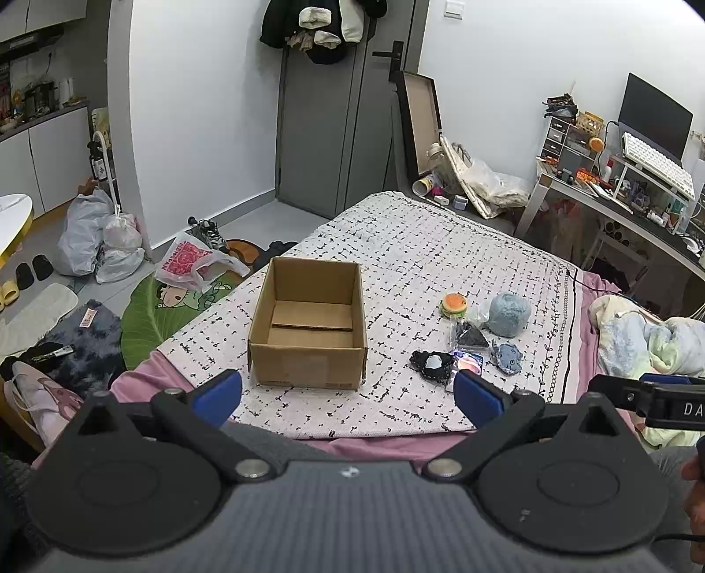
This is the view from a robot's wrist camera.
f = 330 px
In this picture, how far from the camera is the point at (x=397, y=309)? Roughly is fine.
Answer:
0.62 m
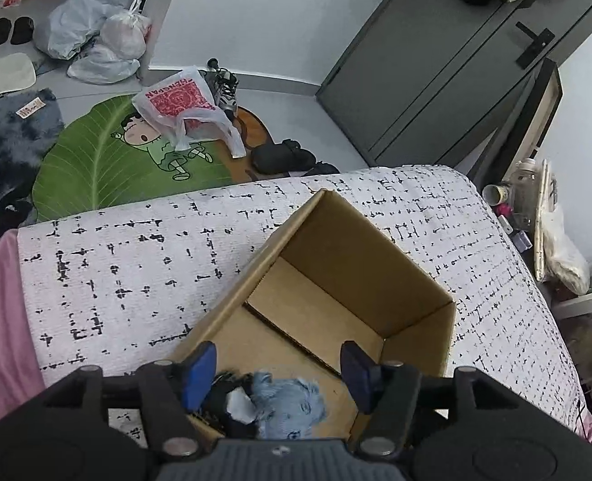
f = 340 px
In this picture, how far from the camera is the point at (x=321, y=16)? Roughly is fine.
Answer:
1.20 m
